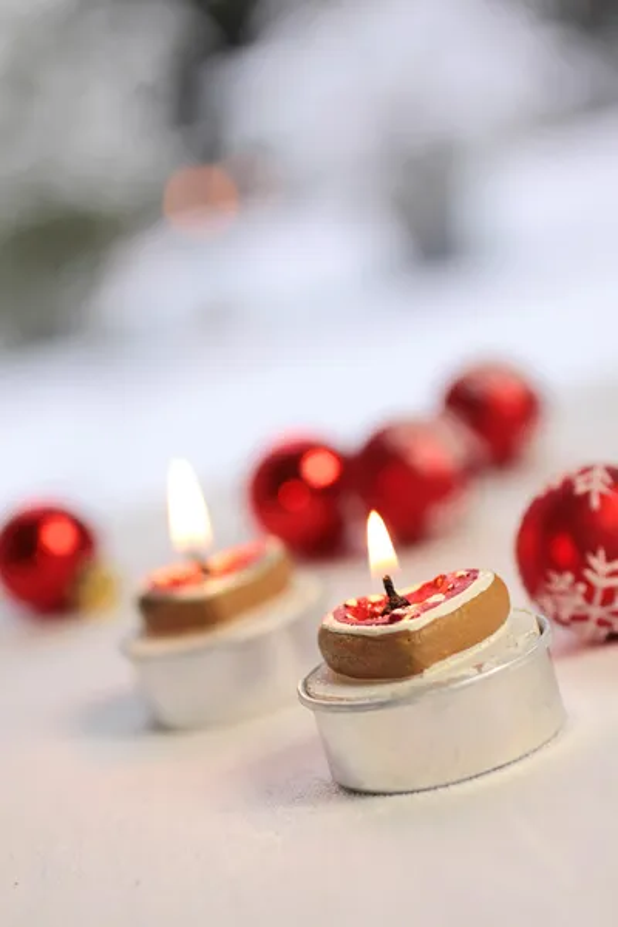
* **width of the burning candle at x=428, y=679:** 0.04 meters
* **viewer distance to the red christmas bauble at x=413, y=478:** 0.45 meters
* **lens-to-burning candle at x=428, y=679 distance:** 0.32 meters
